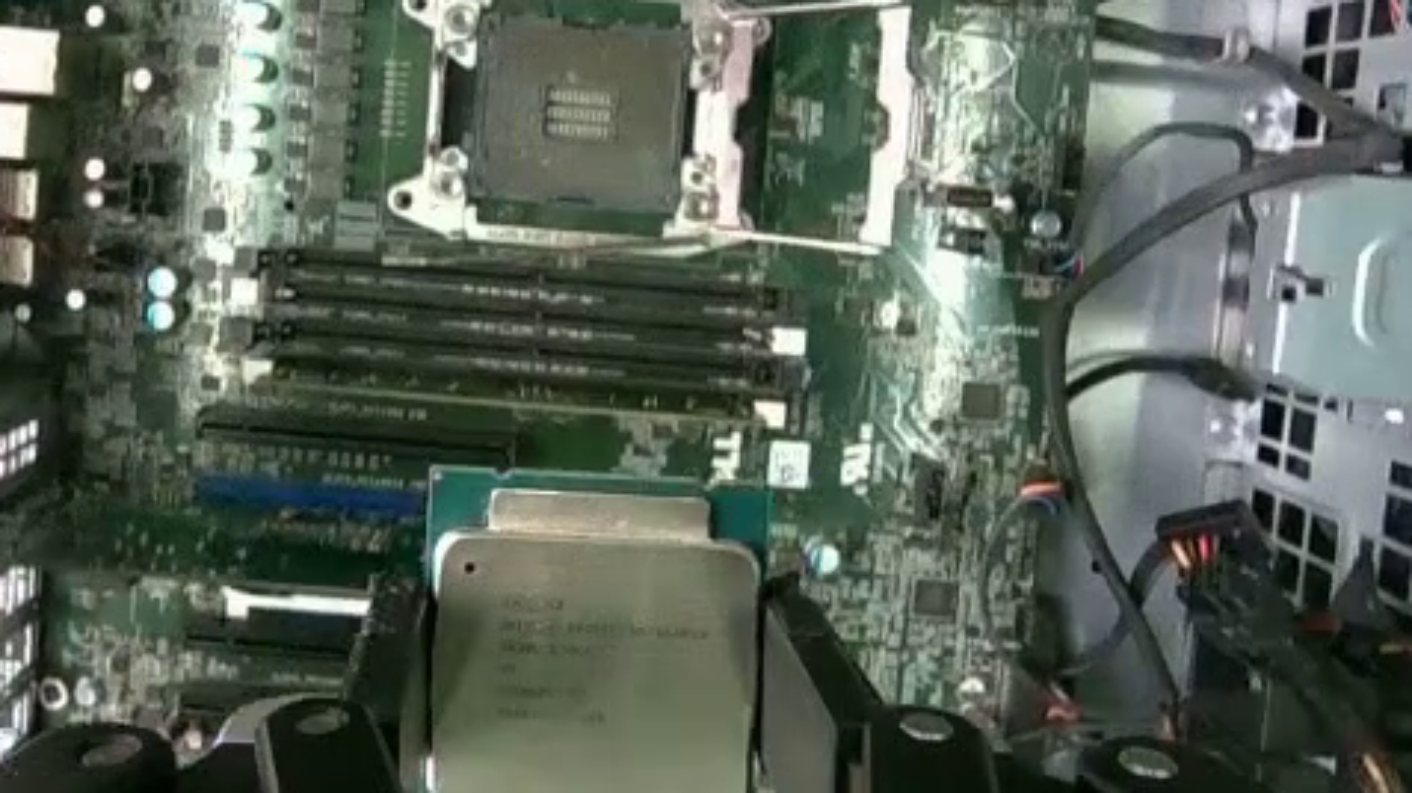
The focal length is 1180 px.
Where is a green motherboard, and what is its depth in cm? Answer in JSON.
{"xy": [581, 131], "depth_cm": 33.1}
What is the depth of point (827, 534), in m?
0.337
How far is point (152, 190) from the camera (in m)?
0.334
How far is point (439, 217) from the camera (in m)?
0.333
